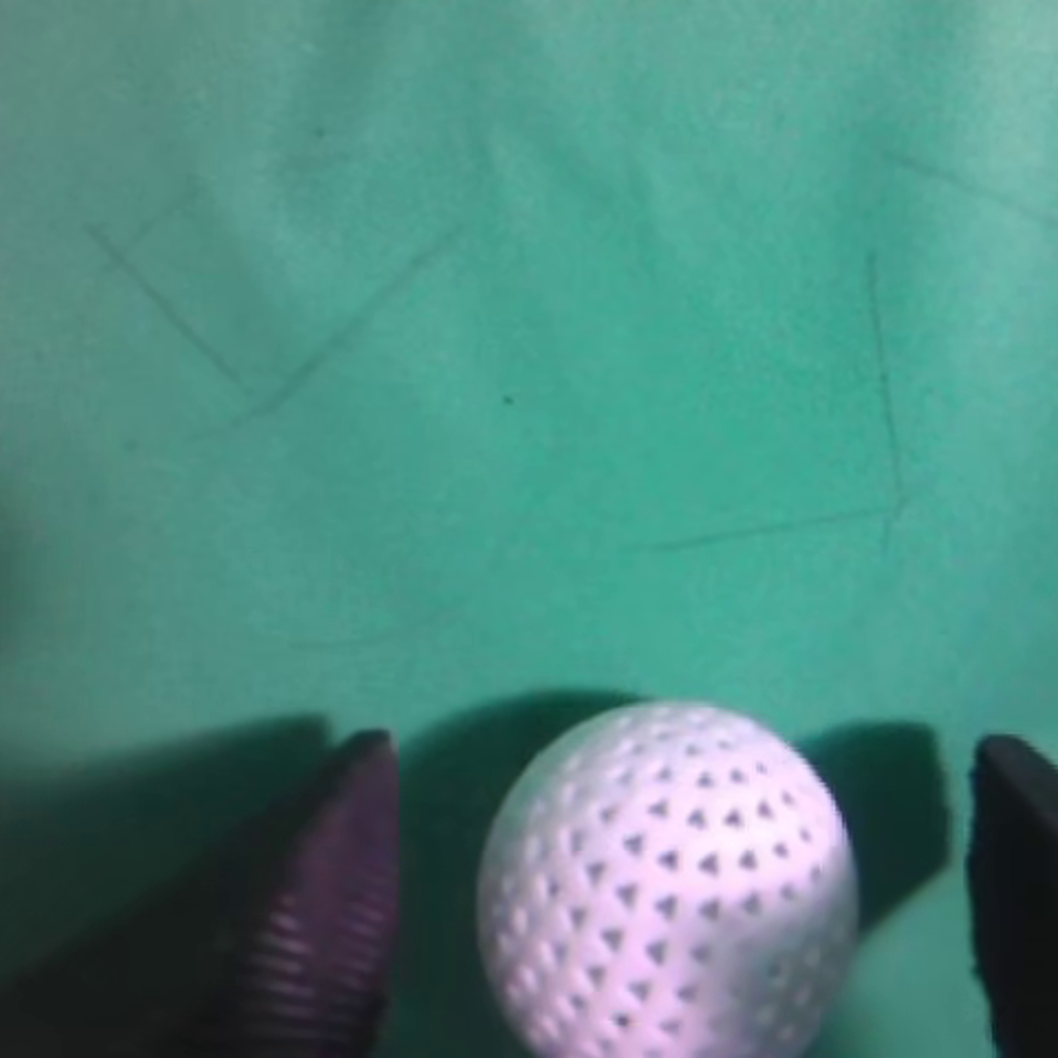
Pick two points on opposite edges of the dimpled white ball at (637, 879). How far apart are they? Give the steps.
Physical size ≈ 3.8 cm
Edge pixels: (479, 879), (854, 879)
Size in the image = 854 − 479 = 375 px
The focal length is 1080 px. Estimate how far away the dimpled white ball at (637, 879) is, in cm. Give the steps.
Distance = focal length × physical size ÷ size in the image = 1080 × 3.8 ÷ 375 = 10.9 cm
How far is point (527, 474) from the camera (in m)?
0.134
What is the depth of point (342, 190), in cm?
13.1
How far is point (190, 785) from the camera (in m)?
0.140
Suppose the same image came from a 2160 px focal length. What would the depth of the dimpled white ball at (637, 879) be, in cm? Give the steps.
Distance = focal length × physical size ÷ size in the image = 2160 × 3.8 ÷ 375 = 21.9 cm
